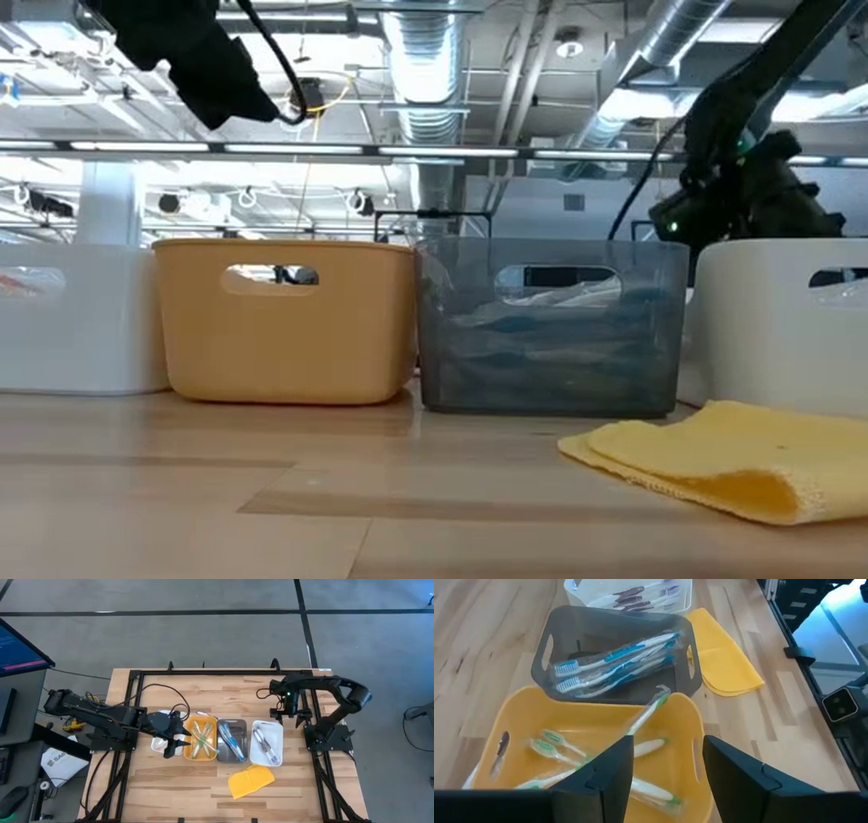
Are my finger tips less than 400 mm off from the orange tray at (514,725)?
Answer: yep
